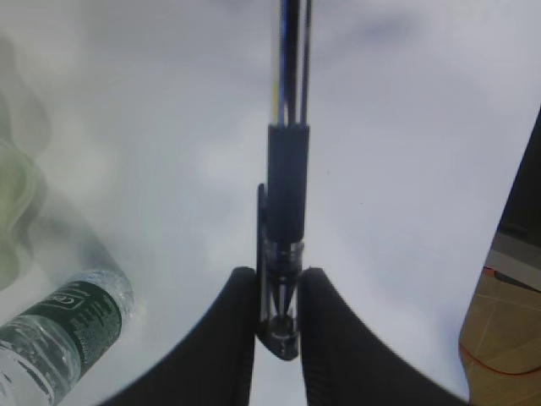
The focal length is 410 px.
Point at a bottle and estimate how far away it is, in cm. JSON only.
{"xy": [51, 342], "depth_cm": 25.8}
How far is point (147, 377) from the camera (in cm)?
7.0
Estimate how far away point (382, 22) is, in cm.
28.0
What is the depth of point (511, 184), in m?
0.293
